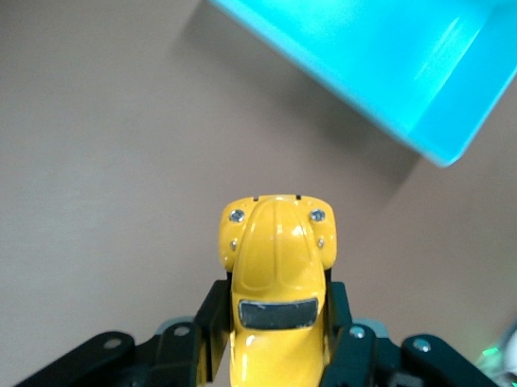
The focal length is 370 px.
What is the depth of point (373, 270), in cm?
52.2
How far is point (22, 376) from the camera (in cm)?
44.1
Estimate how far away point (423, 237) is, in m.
0.529
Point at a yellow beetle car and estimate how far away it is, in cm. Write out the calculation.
Pixel: (276, 238)
Endpoints: (231, 294), (325, 294)
Apparent size = 325 - 231 = 94 px
True size ≈ 3.4 cm
Depth = focal length * true size / apparent size = 370 * 3.4 / 94 = 13.4 cm
